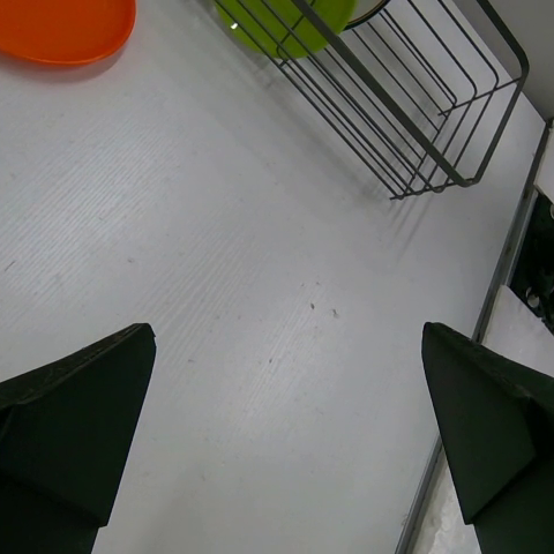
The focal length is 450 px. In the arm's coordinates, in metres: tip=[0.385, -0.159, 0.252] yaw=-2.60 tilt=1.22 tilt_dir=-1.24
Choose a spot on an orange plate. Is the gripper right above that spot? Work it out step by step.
Orange plate: pixel (39, 23)
Spot straight below the gripper: (142, 377)
Offset right in the picture: about -0.104 m
Offset up in the picture: about 0.267 m
Picture right, in the arm's axes = (cos(yaw), sin(yaw)) = (cos(-2.60), sin(-2.60)) = (-0.857, -0.516)
Picture up, in the arm's axes = (-sin(yaw), cos(yaw)) = (0.516, -0.857)
Move = offset right * picture right + offset up * picture up = -0.104 * (-0.857, -0.516) + 0.267 * (0.516, -0.857) = (0.227, -0.175) m
Target = tip + move = (0.385, -0.159) + (0.227, -0.175) = (0.612, -0.334) m
Distance to move = sqrt(0.227^2 + (-0.175)^2) = 0.287 m
Lined up (within 0.02 m)? 0.287 >= 0.02, so no
